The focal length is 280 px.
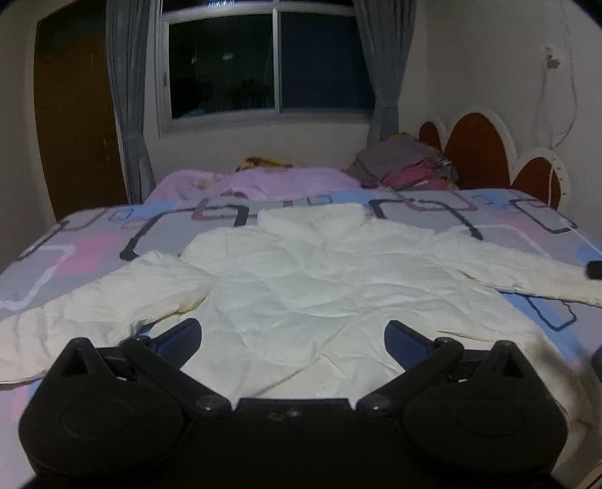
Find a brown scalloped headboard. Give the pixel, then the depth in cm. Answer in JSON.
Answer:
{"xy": [489, 151], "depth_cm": 125.0}

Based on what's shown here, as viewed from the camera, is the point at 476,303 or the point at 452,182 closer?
the point at 476,303

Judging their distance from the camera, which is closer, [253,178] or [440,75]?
[253,178]

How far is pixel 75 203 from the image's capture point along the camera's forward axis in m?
1.785

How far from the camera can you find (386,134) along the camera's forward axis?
193.6cm

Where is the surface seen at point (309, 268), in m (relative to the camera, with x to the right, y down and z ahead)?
(0.025, 0.022, 0.433)

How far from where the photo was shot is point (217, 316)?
0.327 meters

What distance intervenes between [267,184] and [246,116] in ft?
4.045

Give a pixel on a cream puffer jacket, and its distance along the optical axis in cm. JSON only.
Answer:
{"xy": [320, 278], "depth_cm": 41.0}

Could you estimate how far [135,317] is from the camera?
0.310 m

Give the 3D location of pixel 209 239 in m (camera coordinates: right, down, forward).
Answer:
(-0.147, -0.027, 0.478)

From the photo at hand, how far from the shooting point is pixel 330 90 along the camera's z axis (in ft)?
6.040

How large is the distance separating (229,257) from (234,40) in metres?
1.946

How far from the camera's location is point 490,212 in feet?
2.230

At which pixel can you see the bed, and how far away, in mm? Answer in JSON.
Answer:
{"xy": [87, 252], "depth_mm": 495}

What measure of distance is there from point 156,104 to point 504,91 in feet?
7.513

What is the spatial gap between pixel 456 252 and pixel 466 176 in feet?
4.591

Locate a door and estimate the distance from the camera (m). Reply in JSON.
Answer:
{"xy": [72, 124], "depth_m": 1.481}

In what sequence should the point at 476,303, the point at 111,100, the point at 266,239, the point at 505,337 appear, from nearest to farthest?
the point at 505,337 → the point at 476,303 → the point at 266,239 → the point at 111,100

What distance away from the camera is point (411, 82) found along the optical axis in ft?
5.830

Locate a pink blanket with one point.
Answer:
[263,181]

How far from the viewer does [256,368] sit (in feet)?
0.853
